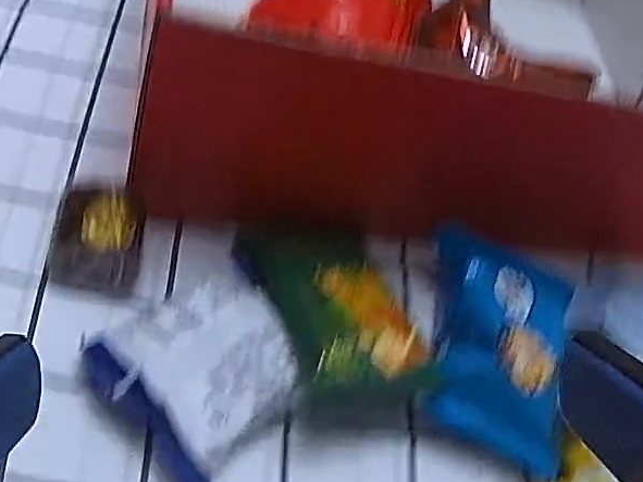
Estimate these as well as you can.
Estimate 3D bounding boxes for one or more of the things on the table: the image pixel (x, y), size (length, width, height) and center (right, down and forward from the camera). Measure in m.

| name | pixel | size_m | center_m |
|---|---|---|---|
| green snack packet | [353, 341] | [0.078, 0.047, 0.036] | [0.002, 0.028, 0.295] |
| blue snack packet | [503, 337] | [0.085, 0.058, 0.034] | [0.067, 0.045, 0.305] |

